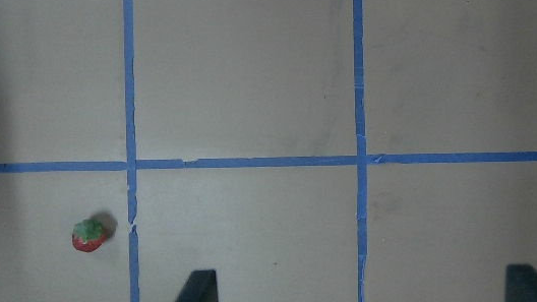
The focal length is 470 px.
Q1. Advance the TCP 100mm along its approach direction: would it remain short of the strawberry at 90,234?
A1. Yep

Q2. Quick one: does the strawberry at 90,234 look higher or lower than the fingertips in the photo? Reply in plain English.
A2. The strawberry at 90,234 is higher in the photo.

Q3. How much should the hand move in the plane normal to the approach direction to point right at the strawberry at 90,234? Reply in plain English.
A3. Aligning the claw with the strawberry at 90,234 in the gripper's frame takes 248mm left and 100mm down.

